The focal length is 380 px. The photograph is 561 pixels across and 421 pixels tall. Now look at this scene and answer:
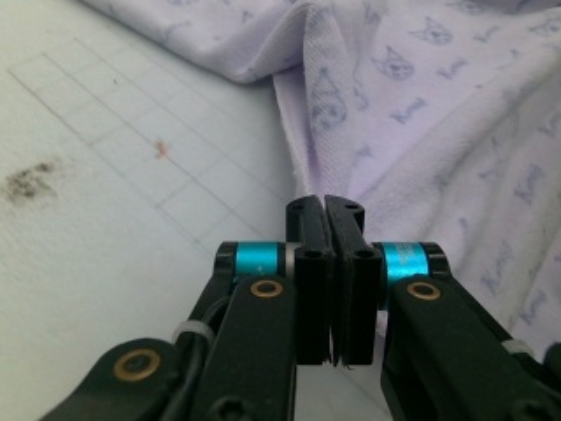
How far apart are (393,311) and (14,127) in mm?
187

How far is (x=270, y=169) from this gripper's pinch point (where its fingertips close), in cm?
7.1

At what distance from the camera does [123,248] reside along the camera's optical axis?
0.489 feet

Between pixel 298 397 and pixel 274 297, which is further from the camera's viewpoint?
pixel 298 397

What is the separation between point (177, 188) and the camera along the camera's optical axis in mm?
166

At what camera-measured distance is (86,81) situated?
0.644 feet

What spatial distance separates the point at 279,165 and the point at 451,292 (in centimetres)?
11.9

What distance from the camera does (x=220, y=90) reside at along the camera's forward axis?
7.99 inches

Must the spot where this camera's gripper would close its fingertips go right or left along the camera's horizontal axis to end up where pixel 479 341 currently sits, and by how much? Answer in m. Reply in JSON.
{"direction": "right", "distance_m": 0.020}

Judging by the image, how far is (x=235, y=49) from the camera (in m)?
0.203

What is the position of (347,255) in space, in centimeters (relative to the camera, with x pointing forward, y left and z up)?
(7.9, -1.4, -0.9)

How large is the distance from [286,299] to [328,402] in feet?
0.252

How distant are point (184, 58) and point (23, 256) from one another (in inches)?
5.18

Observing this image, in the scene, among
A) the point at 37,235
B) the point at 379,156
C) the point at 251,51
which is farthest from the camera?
the point at 251,51

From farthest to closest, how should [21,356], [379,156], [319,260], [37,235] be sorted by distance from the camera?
[379,156] → [37,235] → [21,356] → [319,260]

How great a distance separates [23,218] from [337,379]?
136 millimetres

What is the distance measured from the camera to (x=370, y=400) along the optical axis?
0.420 ft

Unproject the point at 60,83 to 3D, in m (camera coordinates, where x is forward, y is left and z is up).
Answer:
(0.194, 0.112, 0.065)

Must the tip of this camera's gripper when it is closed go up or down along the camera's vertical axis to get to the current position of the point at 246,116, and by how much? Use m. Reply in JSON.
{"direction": "up", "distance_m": 0.055}

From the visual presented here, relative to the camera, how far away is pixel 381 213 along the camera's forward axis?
155 mm

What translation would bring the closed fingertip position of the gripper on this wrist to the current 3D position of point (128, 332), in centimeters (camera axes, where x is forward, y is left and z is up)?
(1.9, 6.3, -3.5)

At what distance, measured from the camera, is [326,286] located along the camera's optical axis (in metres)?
0.079

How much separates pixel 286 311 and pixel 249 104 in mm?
153

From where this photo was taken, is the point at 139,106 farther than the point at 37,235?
Yes

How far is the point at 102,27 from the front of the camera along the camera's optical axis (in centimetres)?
22.2

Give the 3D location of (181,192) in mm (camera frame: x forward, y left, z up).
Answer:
(165, 43, 8)

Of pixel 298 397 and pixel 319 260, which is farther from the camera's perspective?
pixel 298 397
